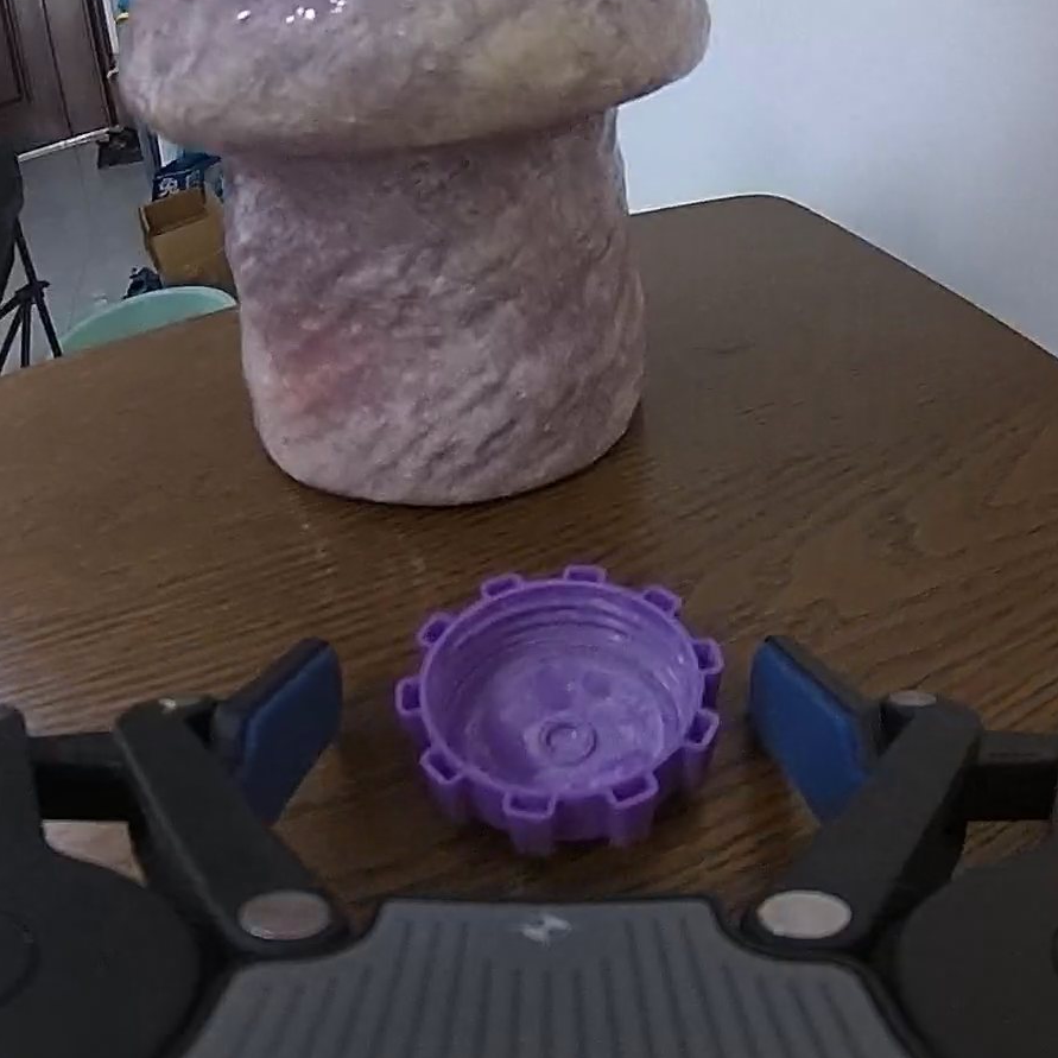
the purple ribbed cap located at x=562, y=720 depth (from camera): 14.6 centimetres
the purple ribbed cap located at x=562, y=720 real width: 5.2 centimetres
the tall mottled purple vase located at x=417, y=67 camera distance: 13.8 centimetres
